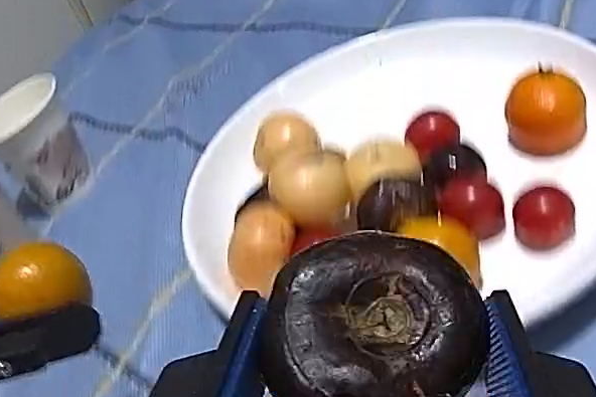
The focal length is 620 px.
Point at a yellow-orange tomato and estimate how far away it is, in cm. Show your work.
Pixel: (544, 108)
Edge pixels: (543, 66), (546, 155)
Apparent size = sqrt((546 - 543)**2 + (155 - 66)**2) = 89 px
True size ~ 4.8 cm
Distance = focal length * true size / apparent size = 620 * 4.8 / 89 = 33.4 cm
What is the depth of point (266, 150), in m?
0.348
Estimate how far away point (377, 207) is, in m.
0.286
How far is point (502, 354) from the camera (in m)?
0.106
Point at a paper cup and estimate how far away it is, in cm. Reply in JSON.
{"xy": [29, 131], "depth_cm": 37.7}
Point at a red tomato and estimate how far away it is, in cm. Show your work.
Pixel: (544, 212)
Edge pixels: (543, 185), (543, 249)
Apparent size = 249 - 185 = 64 px
True size ~ 2.9 cm
Distance = focal length * true size / apparent size = 620 * 2.9 / 64 = 28.1 cm
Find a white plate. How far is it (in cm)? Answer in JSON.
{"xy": [370, 85], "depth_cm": 41.9}
